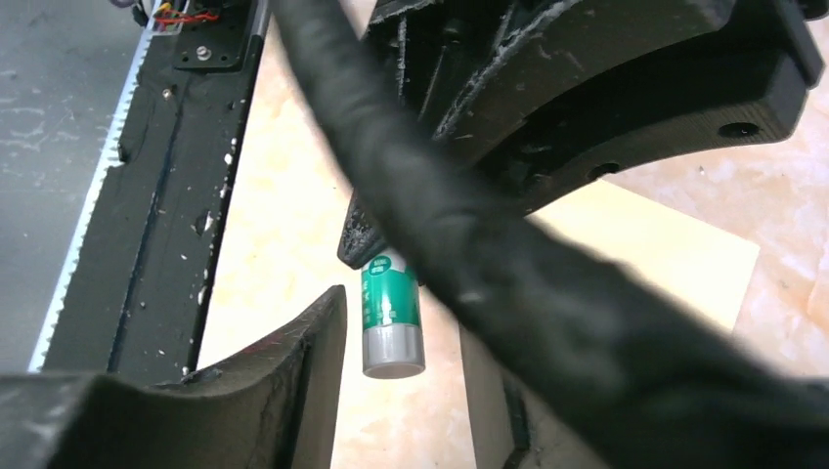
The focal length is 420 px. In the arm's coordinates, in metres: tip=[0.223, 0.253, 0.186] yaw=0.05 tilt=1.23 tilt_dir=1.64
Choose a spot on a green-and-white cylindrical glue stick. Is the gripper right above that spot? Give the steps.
Green-and-white cylindrical glue stick: at (392, 332)
Going straight down, the gripper lands at: (403, 295)
Error right in the picture ≈ -0.001 m
Error up in the picture ≈ -0.016 m
Picture right, in the arm's axes = (cos(yaw), sin(yaw)) = (cos(0.05), sin(0.05)) = (0.999, 0.050)
Picture up, in the arm's axes = (-sin(yaw), cos(yaw)) = (-0.050, 0.999)
Move = error right * picture right + error up * picture up = -0.001 * (0.999, 0.050) + (-0.016) * (-0.050, 0.999) = (0.000, -0.016) m
New position = tip + move = (0.223, 0.253) + (0.000, -0.016) = (0.223, 0.237) m
Distance to move = sqrt(0.000^2 + (-0.016)^2) = 0.016 m
Lined up (within 0.02 m)? 0.016 < 0.02, so yes
